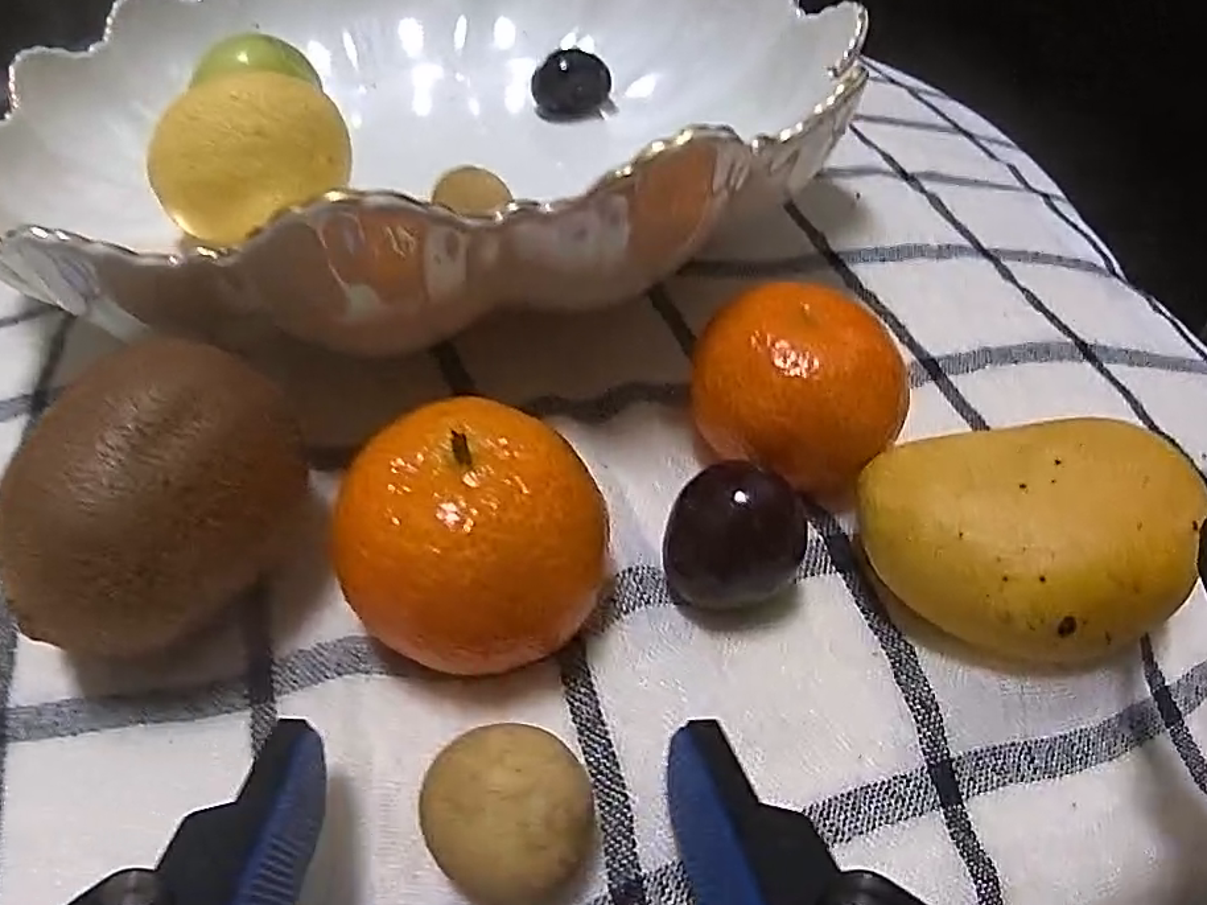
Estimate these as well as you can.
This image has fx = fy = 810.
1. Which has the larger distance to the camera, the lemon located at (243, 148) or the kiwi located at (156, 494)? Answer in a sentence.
Ranking the lemon located at (243, 148) and the kiwi located at (156, 494) by depth, the farther comes out as the lemon.
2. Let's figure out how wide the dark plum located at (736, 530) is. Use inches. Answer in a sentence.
The dark plum located at (736, 530) is roughly 1.0 inches across.
